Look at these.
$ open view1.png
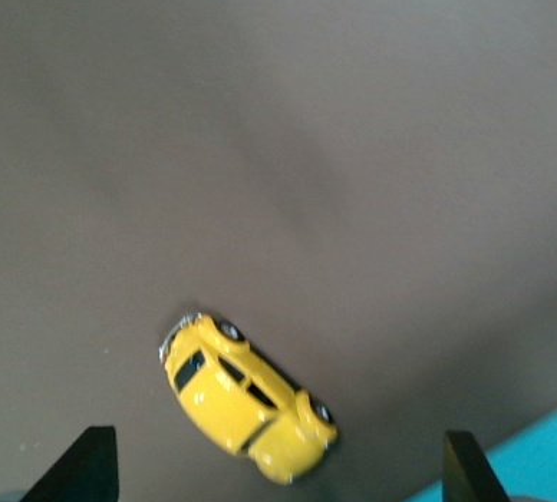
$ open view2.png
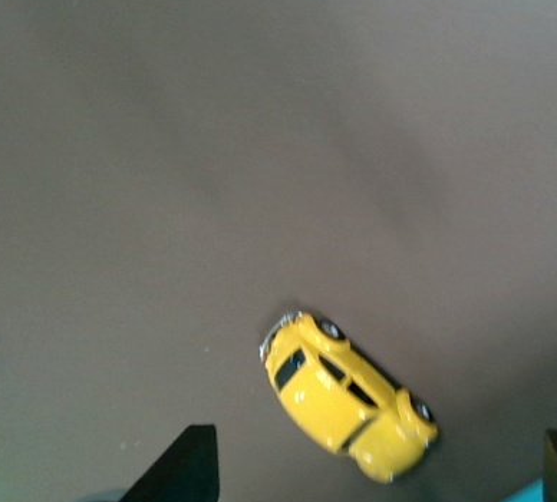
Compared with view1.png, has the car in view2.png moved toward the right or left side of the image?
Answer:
right
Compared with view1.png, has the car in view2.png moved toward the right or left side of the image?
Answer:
right
